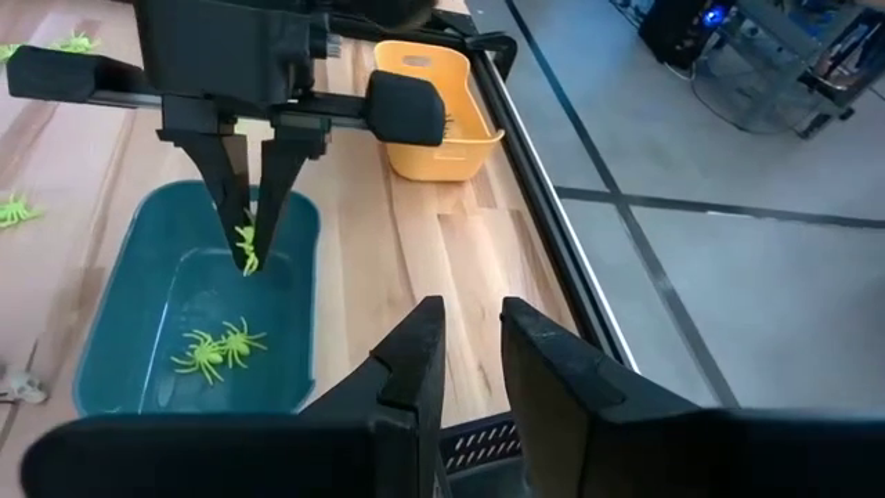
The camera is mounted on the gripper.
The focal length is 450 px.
(1) What is the distance that the fingertips are from the orange bin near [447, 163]? Roughly is fine. Answer in a sentence.
Solution: Distance from the claw tips to the orange bin is estimated at 31 centimetres.
(2) How much must you move, and which ways, to put your fingers on the spider near [203, 354]? Roughly is fine. Answer in a sentence.
Solution: Using the gripper's own axes, the move from the fingertips to the spider near [203, 354] is 15 centimetres to the left, 10 centimetres down and 13 centimetres forward.
